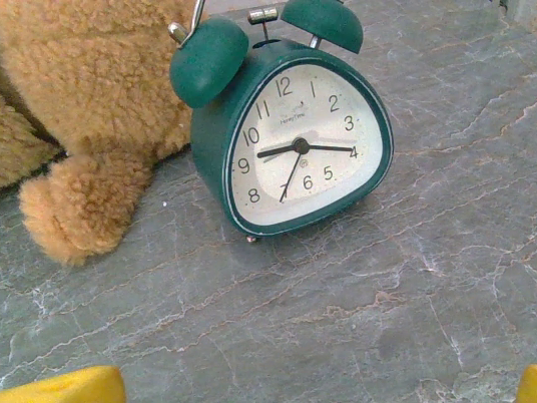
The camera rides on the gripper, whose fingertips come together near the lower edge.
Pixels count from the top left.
Give the two-axis move, ignoring depth, that centers the gripper on the brown teddy bear. In centimeters, please. Left by 11.6 cm, up by 5.5 cm.
Still short of the brown teddy bear after the jaws advance 8.7 cm straight ahead? Yes.
